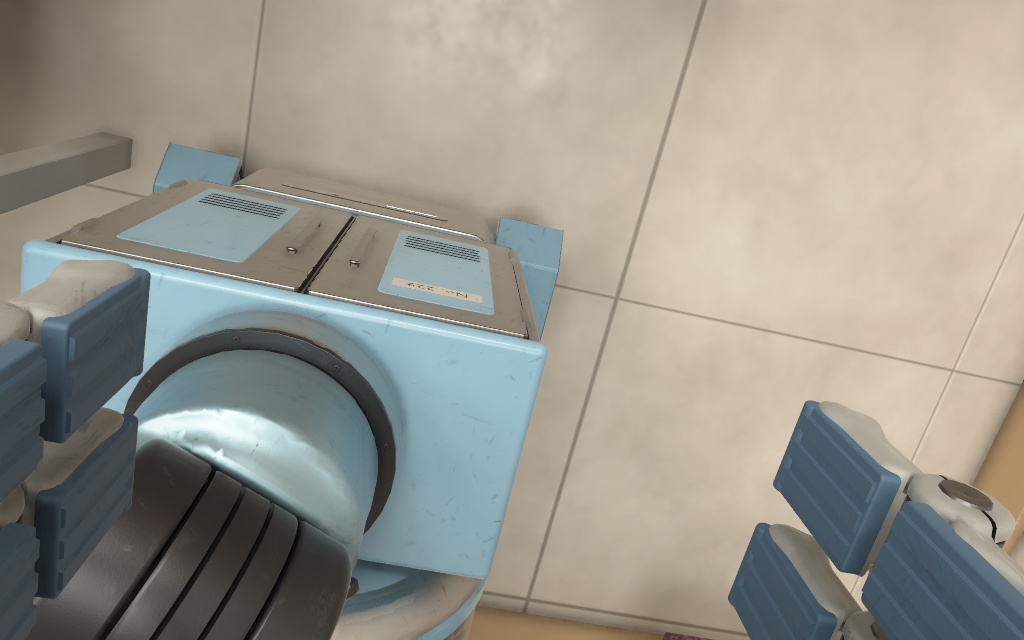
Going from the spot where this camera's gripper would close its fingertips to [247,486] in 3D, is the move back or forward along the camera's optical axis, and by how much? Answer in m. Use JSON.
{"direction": "forward", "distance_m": 0.300}

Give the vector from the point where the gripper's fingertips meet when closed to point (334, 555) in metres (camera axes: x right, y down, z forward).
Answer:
(-0.089, 0.104, 0.274)

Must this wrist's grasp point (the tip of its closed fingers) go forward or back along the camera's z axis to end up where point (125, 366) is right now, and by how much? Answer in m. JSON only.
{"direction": "back", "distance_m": 0.020}

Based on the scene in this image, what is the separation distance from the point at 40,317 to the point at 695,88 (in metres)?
1.13

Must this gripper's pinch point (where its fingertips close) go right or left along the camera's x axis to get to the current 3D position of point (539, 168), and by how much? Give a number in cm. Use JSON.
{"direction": "right", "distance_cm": 4.9}

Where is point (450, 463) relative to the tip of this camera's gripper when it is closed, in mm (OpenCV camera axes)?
(-43, 93, 486)

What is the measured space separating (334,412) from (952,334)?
45.53 inches

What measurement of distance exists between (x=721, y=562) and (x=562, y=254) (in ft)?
2.18

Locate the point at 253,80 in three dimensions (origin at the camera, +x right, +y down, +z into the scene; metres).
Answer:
(-0.369, -0.342, 1.096)

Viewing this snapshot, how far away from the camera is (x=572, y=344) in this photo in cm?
125.8

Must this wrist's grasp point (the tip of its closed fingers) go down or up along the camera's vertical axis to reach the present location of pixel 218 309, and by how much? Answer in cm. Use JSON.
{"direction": "up", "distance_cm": 3.3}

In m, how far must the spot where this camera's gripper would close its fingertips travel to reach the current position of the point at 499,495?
0.51

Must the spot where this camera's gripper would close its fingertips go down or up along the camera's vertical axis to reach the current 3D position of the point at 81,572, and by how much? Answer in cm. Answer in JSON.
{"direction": "down", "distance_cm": 8.8}

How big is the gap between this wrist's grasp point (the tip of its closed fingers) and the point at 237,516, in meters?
0.29

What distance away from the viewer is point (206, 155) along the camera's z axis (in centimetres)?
101.9

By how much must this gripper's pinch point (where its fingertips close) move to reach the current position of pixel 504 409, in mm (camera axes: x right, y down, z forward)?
(2, 47, 473)

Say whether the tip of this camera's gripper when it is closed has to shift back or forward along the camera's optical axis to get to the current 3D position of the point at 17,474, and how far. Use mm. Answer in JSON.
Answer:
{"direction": "back", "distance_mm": 49}

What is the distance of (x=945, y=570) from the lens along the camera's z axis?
4.11 inches

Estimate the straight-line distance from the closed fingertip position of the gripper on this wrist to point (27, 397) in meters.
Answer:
0.07

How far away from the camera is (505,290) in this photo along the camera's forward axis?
73.4 cm
